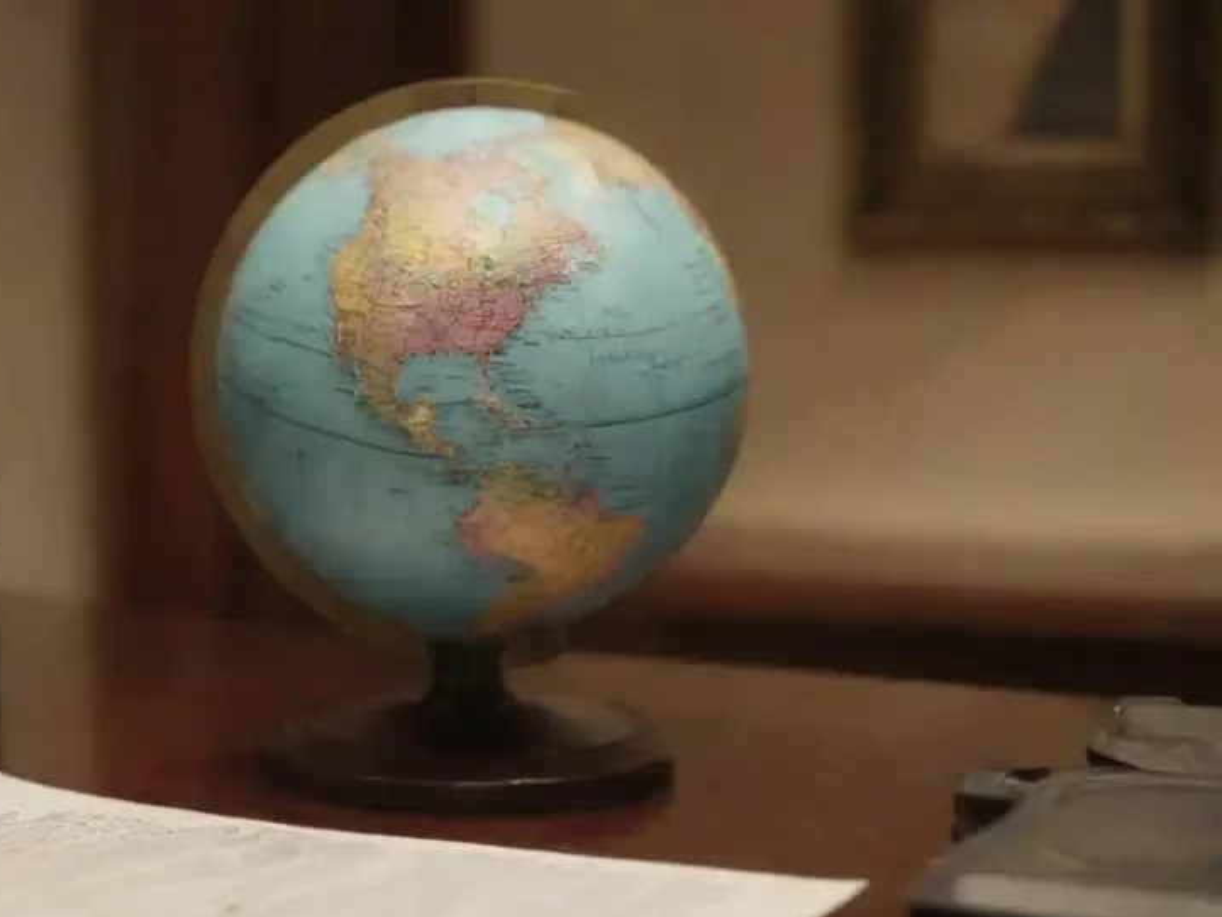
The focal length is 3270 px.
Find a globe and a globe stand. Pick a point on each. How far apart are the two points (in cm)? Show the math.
Globe: at (466, 366), depth: about 114.8 cm
Globe stand: at (470, 748), depth: about 123.3 cm
Gap in the image plane: about 14.0 cm
Depth gap = 123.3 - 114.8 = 8.5 cm
Distance = sqrt(gap in the image plane^2 + depth gap^2) = sqrt(14.0^2 + 8.5^2) = 16.4 cm
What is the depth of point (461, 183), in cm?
117.2
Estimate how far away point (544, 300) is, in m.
1.152
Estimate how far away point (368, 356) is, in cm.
115.7
